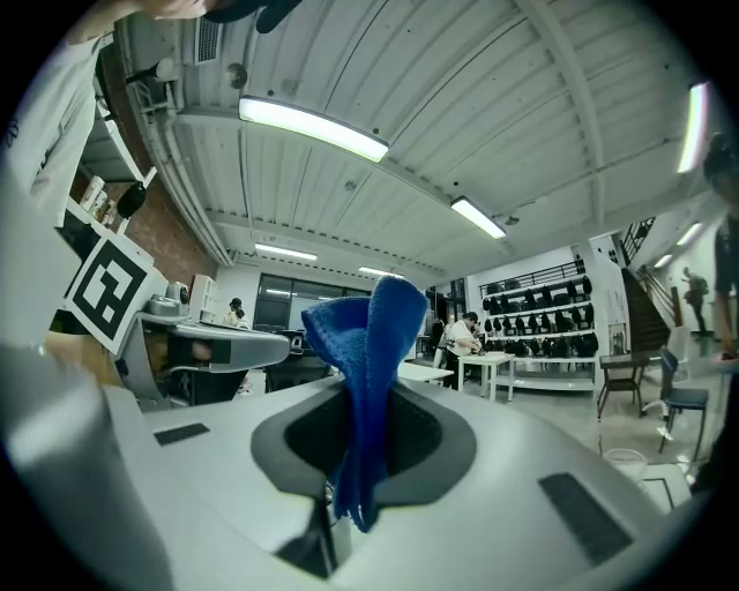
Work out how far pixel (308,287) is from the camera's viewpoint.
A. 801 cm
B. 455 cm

B. 455 cm

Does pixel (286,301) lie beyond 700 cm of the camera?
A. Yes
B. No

B. No

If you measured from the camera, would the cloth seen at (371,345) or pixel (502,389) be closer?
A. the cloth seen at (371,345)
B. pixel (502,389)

A. the cloth seen at (371,345)

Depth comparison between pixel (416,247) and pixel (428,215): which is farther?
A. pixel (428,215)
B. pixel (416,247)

B. pixel (416,247)

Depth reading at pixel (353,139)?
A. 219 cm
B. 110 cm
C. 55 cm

B. 110 cm

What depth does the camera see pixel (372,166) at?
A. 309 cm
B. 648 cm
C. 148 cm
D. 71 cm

C. 148 cm

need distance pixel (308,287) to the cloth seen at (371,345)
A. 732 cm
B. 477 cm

B. 477 cm

